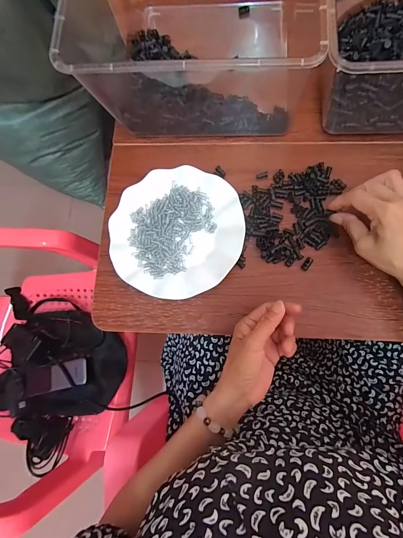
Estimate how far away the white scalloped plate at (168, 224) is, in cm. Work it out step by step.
Edge pixels: (108, 230), (245, 230)
True size ~ 19.3 cm
Size in the image = 245 - 108 = 137 px
Focal length ~ 280 px
Distance from the camera = focal length * true size / size in the image = 280 * 19.3 / 137 = 39.4 cm
